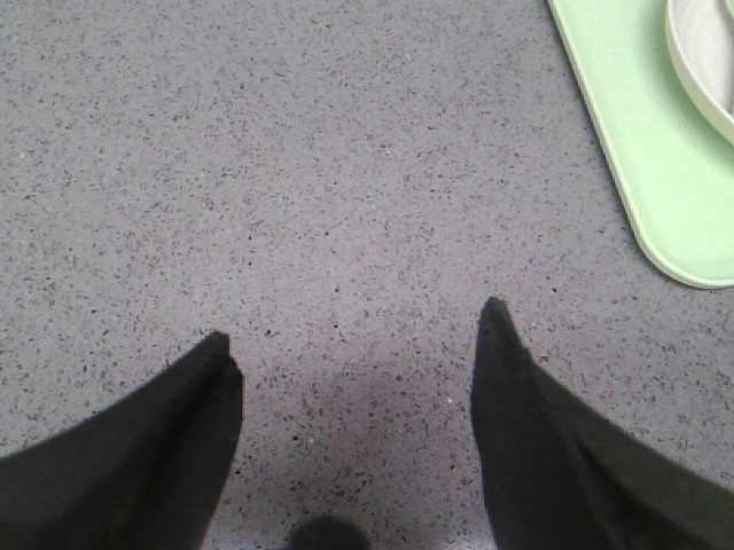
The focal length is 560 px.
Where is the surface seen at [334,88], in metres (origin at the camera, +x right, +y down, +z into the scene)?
(-0.021, -0.099, 0.346)

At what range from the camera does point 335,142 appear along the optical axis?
1.079 feet

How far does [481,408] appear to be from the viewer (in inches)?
4.47

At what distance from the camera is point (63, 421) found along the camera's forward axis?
25.6 cm

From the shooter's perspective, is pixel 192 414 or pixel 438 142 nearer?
pixel 192 414

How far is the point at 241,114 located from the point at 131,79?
7.2cm

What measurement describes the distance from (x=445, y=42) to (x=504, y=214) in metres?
0.13

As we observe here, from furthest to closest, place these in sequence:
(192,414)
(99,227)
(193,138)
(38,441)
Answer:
1. (193,138)
2. (99,227)
3. (38,441)
4. (192,414)

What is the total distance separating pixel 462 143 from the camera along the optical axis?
333mm

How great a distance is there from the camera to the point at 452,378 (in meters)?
0.27

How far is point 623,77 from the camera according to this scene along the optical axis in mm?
358

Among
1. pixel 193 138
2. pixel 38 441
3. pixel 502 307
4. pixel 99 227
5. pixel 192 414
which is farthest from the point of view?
pixel 193 138

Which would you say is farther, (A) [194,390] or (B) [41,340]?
(B) [41,340]

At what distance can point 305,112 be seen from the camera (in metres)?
0.34

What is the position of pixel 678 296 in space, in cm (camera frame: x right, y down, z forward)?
(16.2, 2.4, 29.6)

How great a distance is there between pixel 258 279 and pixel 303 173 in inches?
2.68

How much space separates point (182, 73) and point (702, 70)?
1.072 feet

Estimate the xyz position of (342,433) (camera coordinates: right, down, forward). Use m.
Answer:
(-0.012, 0.084, 0.258)

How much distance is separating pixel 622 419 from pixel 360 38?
26.9cm

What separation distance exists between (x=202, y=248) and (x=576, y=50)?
0.26 meters

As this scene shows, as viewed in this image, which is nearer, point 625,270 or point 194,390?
point 194,390

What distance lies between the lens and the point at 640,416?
0.27 metres

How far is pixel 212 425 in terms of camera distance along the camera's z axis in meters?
0.10
